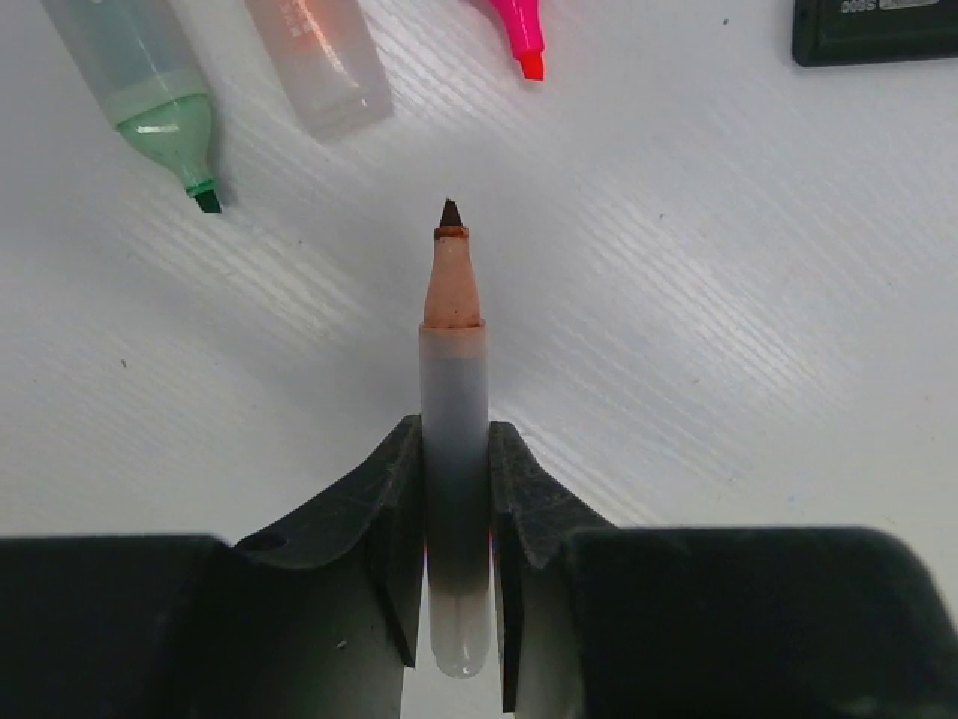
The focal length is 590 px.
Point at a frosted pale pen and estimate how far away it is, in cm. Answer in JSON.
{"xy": [454, 378], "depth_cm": 11.9}
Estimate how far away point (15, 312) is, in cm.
15.3
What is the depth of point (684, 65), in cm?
14.7
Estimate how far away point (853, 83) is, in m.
0.152
